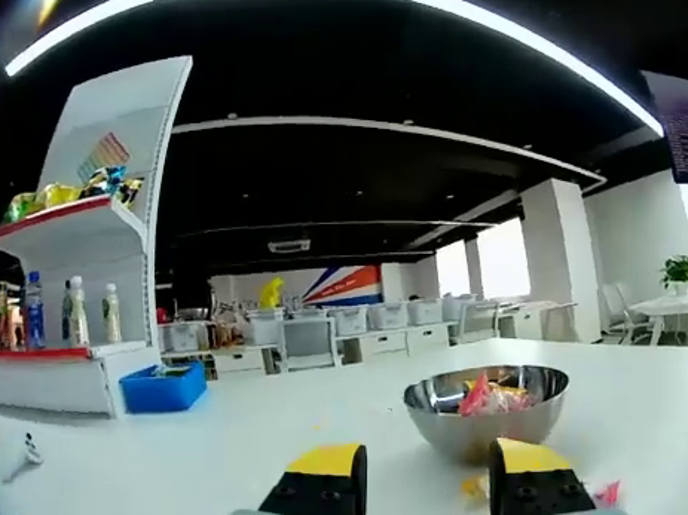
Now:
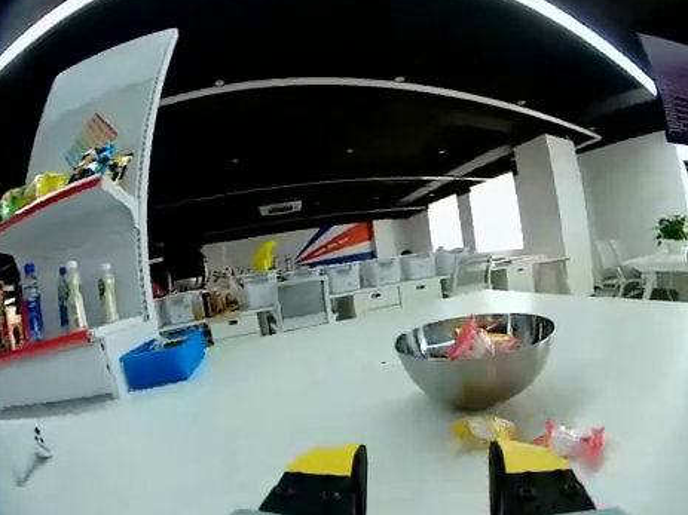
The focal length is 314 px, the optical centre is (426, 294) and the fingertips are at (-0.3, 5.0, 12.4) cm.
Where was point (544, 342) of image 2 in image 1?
[558, 397]
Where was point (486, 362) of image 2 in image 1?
[499, 419]
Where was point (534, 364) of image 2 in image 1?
[547, 420]
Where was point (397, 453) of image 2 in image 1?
[403, 502]
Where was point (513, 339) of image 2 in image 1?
[525, 394]
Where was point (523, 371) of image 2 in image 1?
[537, 428]
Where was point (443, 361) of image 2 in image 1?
[453, 416]
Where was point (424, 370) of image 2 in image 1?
[432, 423]
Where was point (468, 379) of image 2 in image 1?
[480, 435]
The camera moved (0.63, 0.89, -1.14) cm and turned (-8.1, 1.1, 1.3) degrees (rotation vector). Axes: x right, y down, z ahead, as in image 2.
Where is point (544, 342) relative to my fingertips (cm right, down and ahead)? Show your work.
Same point in image 1: (558, 397)
Lens distortion: too large to triangulate
Depth ≈ 30.6 cm
Right of the camera ≈ 12.3 cm
Down from the camera ≈ 4.9 cm
Offset = (right, down, depth) - fingertips = (12.3, 4.9, 30.6) - (-0.3, 5.0, 12.4) = (12.6, -0.1, 18.2) cm
If I closed now, would that point be between the fingertips? no
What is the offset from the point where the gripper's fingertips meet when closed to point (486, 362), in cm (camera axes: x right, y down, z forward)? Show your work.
Same point in image 1: (499, 419)
Lens distortion: small
Corrected for the turn = (499, 419) rotated by (8.1, -1.1, -1.3) degrees = (492, 368)
Disparity in x = 492 - 486 = 6 px, too small to triangulate
Depth ≈ 28.6 cm
Right of the camera ≈ 5.7 cm
Down from the camera ≈ 6.4 cm
Offset = (right, down, depth) - fingertips = (5.7, 6.4, 28.6) - (-0.3, 5.0, 12.4) = (6.0, 1.4, 16.2) cm
If I closed now, would that point be between the fingertips? no
